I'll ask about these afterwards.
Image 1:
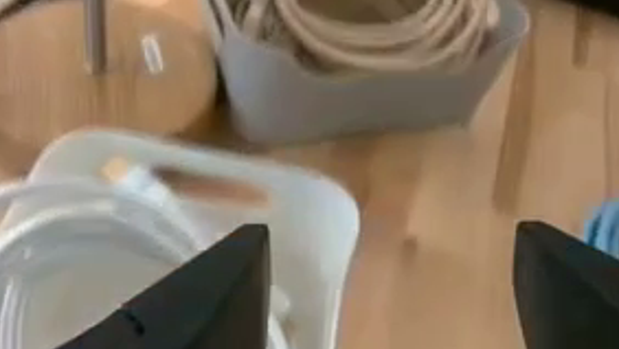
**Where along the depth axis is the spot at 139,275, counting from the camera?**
12.3 in

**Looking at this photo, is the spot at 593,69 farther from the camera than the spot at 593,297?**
Yes

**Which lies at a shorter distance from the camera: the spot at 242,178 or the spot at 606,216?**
The spot at 242,178

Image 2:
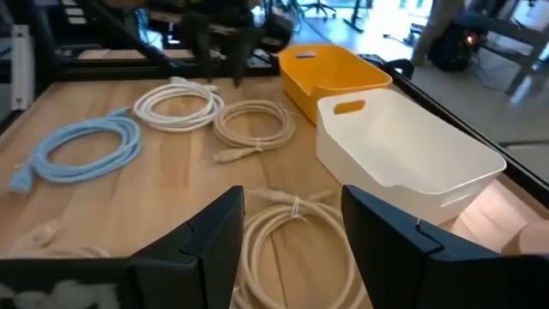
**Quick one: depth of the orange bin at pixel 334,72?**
23.5 in

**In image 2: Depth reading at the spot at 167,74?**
23.3 in

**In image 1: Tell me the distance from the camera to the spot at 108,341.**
2.8 in

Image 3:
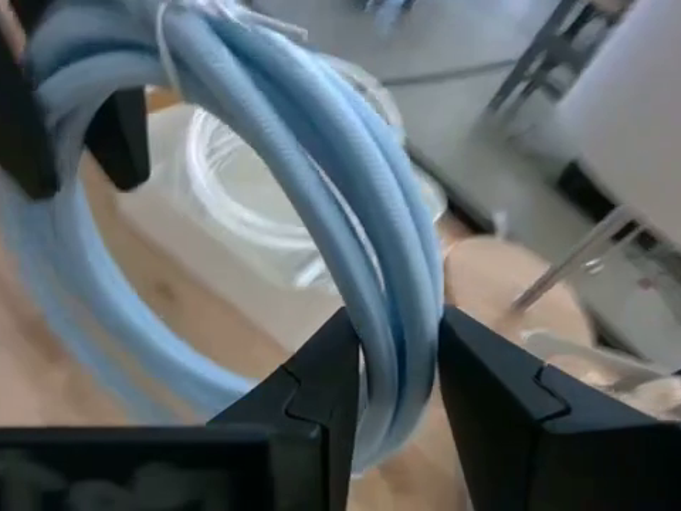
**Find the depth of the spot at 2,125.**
3.8 in

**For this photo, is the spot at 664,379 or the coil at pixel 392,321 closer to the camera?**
The coil at pixel 392,321

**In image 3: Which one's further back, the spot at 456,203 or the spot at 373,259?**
The spot at 456,203

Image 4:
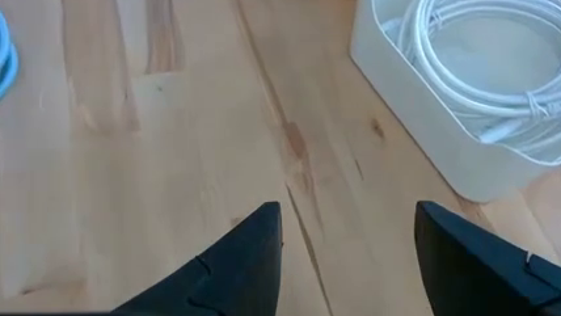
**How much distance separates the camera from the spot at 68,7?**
14.0 in

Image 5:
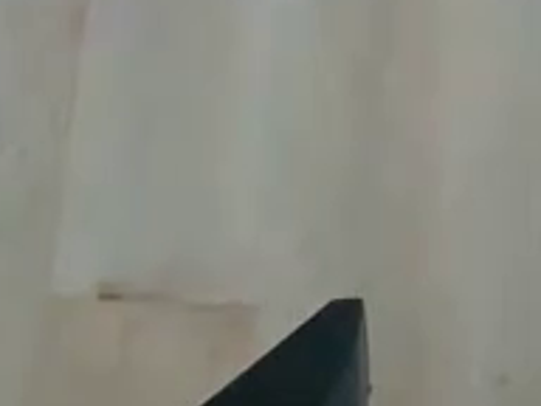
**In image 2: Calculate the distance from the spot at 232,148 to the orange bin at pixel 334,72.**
12.2 in

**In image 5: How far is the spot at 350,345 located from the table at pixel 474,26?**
5.5 in

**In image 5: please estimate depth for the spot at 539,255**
7.9 in

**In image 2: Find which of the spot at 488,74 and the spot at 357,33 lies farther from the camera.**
The spot at 357,33

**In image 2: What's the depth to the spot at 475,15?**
111.9 in

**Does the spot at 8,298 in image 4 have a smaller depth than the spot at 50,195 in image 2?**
Yes

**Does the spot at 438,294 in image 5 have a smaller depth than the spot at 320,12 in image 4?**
Yes

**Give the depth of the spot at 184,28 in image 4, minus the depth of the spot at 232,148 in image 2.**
-2.3 in

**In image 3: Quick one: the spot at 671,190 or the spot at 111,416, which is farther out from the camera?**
The spot at 111,416

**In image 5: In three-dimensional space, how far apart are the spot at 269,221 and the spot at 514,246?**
2.2 in

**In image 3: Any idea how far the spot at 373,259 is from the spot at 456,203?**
15.2 in

